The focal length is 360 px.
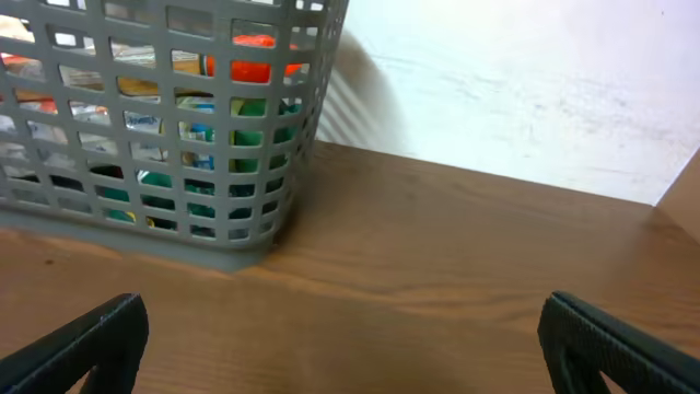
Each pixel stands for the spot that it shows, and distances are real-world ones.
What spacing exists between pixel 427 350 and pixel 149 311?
22.6 centimetres

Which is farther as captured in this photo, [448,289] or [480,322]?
[448,289]

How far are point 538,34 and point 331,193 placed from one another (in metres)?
0.379

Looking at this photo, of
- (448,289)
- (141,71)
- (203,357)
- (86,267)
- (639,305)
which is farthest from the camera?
(639,305)

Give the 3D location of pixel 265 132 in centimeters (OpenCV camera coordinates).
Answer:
(-5.6, -4.3, 24.3)

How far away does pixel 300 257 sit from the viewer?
0.361 m

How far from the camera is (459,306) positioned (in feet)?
1.118

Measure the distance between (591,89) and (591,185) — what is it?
17.6cm

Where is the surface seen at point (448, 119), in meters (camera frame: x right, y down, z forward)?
(0.169, -0.125, 0.586)

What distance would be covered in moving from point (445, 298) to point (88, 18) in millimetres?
350

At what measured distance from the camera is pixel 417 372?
0.898ft

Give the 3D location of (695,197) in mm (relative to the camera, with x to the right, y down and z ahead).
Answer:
(562, 4, 568)

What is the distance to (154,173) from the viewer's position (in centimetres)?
27.2

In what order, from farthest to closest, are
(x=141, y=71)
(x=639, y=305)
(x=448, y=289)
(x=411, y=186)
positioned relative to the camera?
1. (x=411, y=186)
2. (x=639, y=305)
3. (x=448, y=289)
4. (x=141, y=71)

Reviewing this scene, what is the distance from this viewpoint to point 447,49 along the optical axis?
53.2cm

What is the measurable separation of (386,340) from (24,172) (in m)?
0.317

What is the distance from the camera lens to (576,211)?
55.8 centimetres

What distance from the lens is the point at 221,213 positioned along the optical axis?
280 mm

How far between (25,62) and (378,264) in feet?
1.057

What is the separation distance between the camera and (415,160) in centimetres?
62.1

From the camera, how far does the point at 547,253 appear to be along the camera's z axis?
445 millimetres

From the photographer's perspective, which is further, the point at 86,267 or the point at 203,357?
the point at 86,267

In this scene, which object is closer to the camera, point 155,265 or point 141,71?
point 141,71
